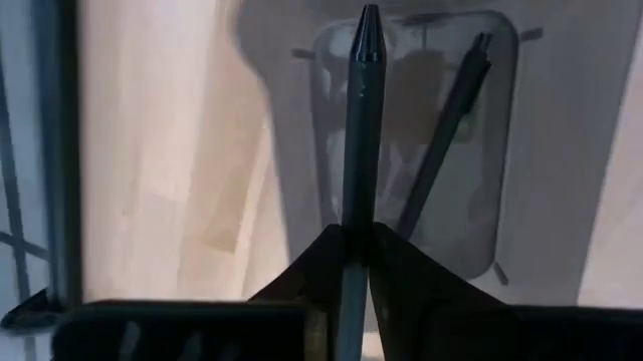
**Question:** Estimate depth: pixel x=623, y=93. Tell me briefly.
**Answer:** It's roughly 177 mm from the lens.

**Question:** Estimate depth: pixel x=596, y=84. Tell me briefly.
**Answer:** It's roughly 178 mm from the lens.

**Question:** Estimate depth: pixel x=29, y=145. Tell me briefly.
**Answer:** It's roughly 265 mm from the lens.

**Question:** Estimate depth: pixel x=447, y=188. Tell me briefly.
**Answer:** It's roughly 215 mm from the lens.

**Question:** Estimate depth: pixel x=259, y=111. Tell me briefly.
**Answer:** It's roughly 226 mm from the lens.

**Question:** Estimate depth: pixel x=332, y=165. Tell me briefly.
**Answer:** It's roughly 227 mm from the lens.

